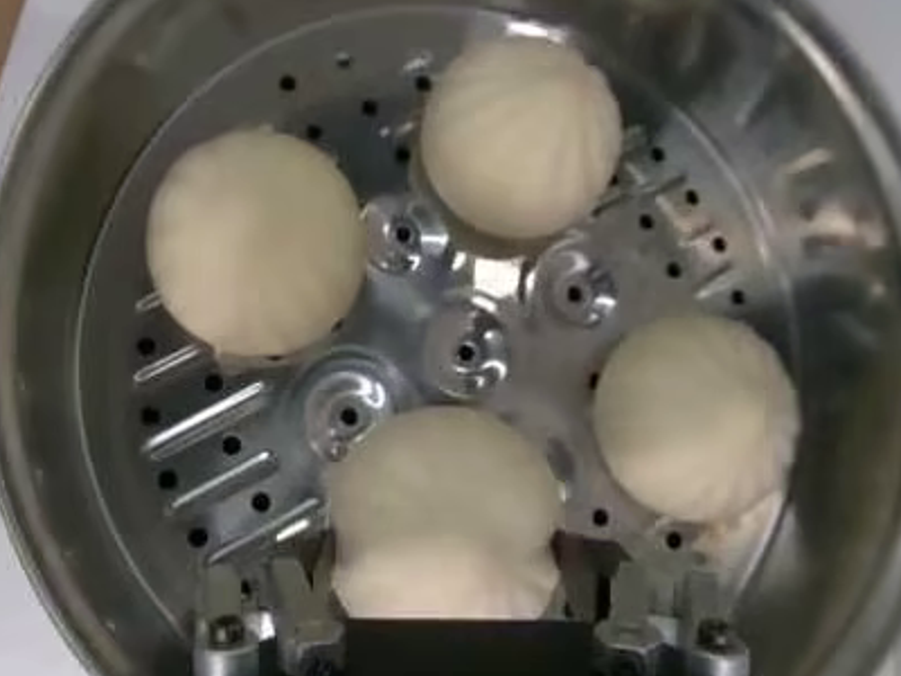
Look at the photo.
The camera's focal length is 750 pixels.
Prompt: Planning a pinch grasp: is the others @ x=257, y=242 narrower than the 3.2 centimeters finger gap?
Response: nope

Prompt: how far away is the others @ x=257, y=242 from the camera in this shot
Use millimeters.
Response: 229 millimeters

